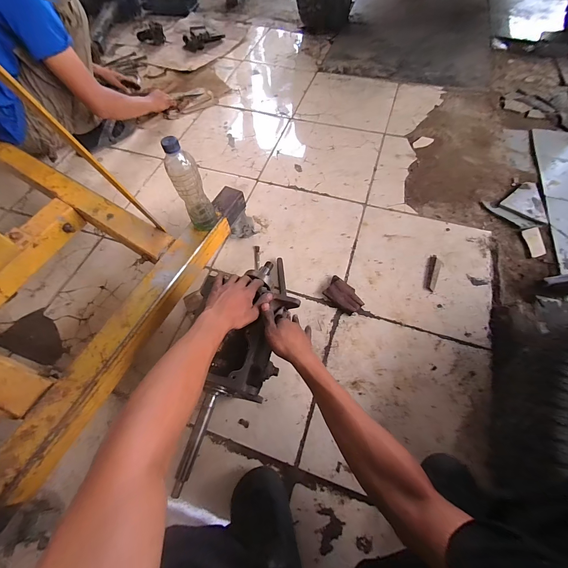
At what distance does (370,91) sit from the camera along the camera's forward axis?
48.21 inches

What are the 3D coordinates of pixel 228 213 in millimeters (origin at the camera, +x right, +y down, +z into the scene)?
(-150, -192, 749)

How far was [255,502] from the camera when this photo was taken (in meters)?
0.506

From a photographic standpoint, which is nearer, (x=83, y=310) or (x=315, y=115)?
(x=83, y=310)

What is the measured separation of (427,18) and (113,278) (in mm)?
2110

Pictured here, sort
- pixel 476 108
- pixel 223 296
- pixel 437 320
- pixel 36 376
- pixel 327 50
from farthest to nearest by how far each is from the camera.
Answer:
pixel 327 50 > pixel 476 108 > pixel 437 320 > pixel 36 376 > pixel 223 296

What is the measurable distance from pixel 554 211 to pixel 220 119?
1264 mm

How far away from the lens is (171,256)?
654mm

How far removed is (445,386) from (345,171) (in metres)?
0.762

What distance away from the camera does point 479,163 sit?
99.1 cm

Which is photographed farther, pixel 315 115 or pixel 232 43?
pixel 232 43

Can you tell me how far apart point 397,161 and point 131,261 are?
99.5 centimetres

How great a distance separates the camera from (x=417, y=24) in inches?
60.84

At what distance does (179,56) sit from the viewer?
1.399 metres

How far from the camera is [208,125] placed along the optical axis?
3.828 feet

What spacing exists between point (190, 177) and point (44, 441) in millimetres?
553

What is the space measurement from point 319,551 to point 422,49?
193.1cm

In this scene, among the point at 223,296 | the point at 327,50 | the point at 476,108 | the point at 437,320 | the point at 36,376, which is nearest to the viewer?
the point at 223,296

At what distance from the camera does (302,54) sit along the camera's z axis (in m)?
1.409

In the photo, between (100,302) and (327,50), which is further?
(327,50)

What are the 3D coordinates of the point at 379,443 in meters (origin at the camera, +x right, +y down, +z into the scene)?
(0.130, 0.217, 0.374)

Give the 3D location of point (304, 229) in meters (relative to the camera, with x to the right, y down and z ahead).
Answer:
(0.068, -0.177, 0.898)

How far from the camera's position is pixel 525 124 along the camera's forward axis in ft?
3.653
